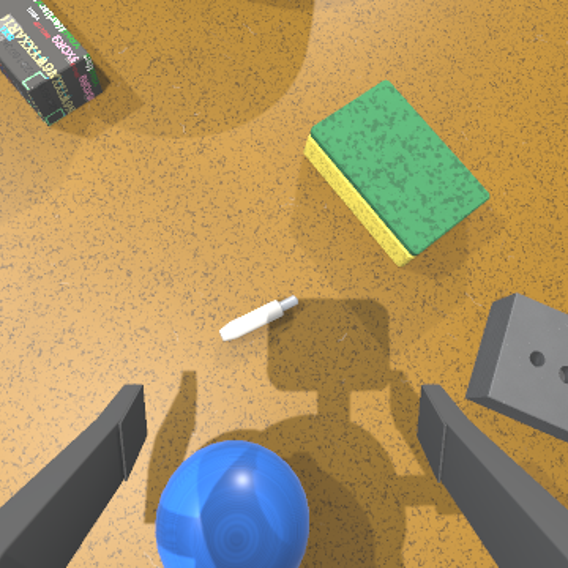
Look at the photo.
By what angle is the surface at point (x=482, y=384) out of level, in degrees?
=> 90 degrees
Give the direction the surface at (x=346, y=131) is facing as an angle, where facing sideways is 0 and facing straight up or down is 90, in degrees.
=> 90 degrees
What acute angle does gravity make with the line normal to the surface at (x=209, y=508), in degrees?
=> 26 degrees
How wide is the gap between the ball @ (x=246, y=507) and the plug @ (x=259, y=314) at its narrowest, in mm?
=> 54 millimeters
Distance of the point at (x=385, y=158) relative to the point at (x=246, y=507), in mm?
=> 194 millimeters
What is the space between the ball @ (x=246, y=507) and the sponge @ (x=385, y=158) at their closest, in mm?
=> 127 millimeters
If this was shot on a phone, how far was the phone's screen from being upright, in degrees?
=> 73 degrees
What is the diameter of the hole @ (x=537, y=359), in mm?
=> 9 millimeters
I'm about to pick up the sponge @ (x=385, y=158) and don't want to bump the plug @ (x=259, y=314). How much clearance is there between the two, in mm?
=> 61 millimeters
